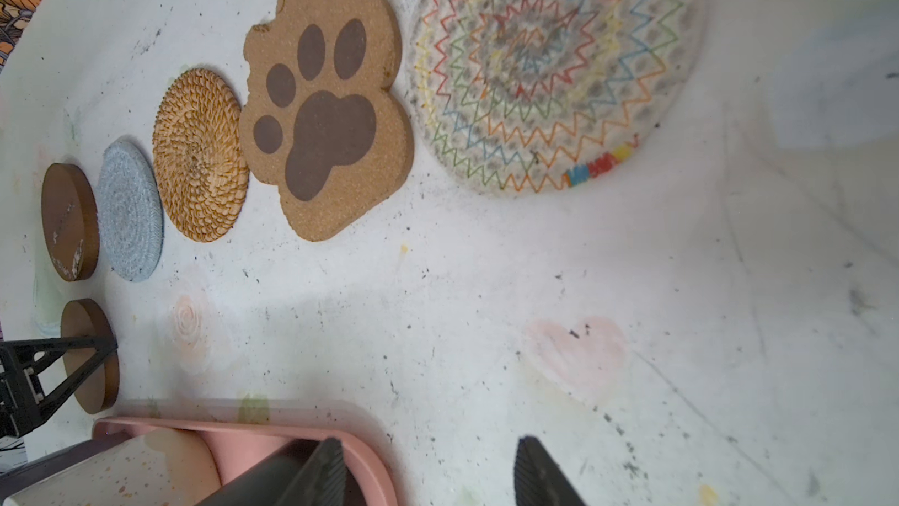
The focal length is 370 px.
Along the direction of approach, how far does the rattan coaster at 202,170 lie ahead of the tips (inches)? 7 in
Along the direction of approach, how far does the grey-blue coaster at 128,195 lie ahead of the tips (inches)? 9 in
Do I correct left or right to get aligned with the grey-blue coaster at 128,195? Left
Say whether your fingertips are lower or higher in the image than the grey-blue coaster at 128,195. Lower
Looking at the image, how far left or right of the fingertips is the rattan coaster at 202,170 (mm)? Left by 148 mm
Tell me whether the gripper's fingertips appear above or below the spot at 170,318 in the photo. Below
